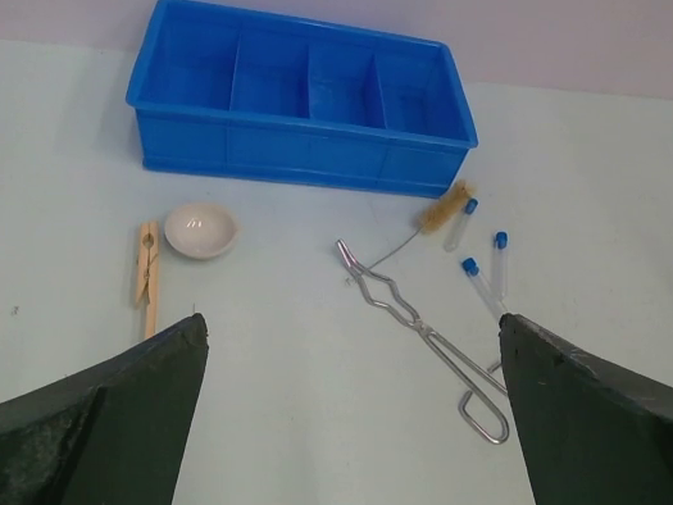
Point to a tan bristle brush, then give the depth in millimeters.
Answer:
(448, 205), 565 millimeters

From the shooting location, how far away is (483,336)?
1.558 feet

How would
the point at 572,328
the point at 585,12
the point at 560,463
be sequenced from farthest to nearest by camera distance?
the point at 585,12 > the point at 572,328 > the point at 560,463

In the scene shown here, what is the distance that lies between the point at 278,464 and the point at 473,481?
156 mm

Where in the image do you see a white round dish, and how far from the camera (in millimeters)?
[199, 231], 484 millimeters

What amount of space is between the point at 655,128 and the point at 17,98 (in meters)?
0.868

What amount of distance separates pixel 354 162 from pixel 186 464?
323mm

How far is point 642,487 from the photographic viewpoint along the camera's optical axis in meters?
0.072

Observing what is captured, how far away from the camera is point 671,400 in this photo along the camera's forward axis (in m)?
0.081

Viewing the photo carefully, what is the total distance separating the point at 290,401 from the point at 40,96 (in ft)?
1.442

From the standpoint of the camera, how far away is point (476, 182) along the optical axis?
60.8 cm

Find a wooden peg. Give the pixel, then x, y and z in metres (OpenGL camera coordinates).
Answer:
(148, 267), at (-0.166, -0.013, -0.447)

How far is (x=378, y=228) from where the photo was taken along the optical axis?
0.535m

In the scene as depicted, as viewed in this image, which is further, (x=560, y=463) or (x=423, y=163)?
(x=423, y=163)

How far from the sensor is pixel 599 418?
0.085 metres

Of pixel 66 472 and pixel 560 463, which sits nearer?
pixel 66 472

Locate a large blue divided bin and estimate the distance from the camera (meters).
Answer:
[301, 151], 0.513 meters

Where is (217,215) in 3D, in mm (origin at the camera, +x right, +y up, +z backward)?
(-115, 35, -493)

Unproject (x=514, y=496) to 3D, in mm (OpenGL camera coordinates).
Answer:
(143, -196, -387)

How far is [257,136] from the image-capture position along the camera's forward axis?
49.7cm

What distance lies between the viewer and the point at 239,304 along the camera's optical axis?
0.451 m
